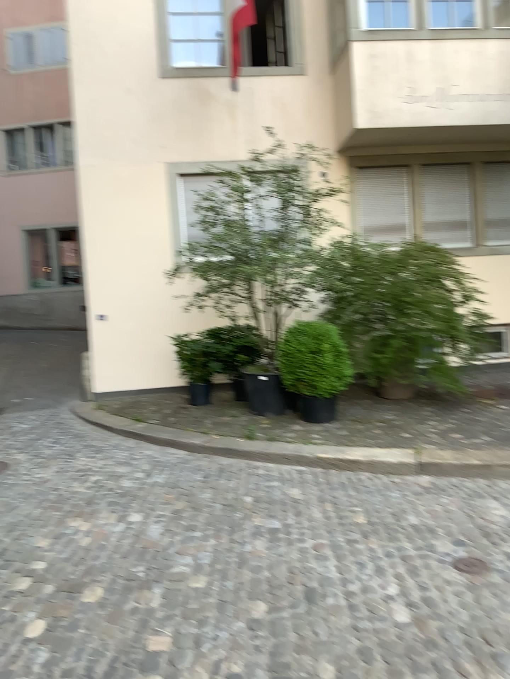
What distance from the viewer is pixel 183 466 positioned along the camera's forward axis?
4.89 metres

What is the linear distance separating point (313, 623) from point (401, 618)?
39 centimetres

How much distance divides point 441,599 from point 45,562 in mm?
2140

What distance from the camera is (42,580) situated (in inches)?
119

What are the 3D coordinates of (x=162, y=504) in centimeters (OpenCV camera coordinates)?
(-67, 118, 403)

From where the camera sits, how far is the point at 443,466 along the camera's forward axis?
459cm

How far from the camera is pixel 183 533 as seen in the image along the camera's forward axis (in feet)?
11.5

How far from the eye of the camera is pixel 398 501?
154 inches

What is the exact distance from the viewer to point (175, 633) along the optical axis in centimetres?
248

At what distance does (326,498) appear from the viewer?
4008mm

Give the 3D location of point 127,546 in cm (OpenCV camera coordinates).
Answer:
(-76, 124, 337)

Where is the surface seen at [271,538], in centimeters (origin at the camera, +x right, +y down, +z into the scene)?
(9, 120, 338)

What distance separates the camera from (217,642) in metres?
2.41

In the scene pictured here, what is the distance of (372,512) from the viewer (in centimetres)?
373
